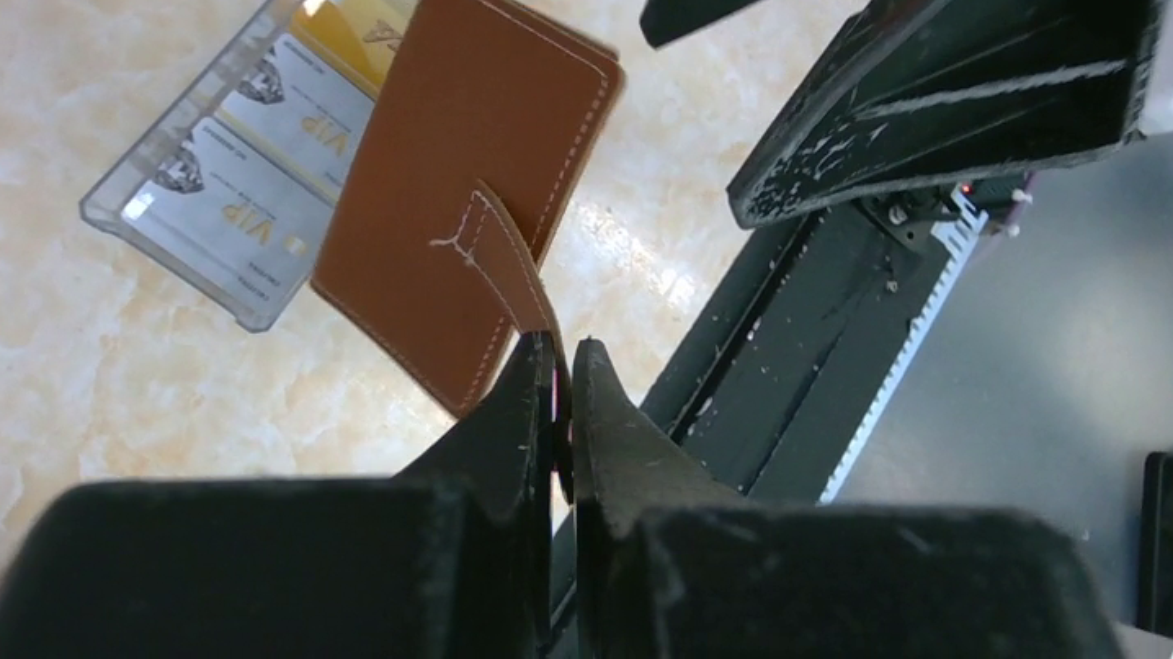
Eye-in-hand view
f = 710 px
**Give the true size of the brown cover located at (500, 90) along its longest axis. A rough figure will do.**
Approx. 10 cm

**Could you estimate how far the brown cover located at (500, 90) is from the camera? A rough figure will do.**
Approx. 18 cm

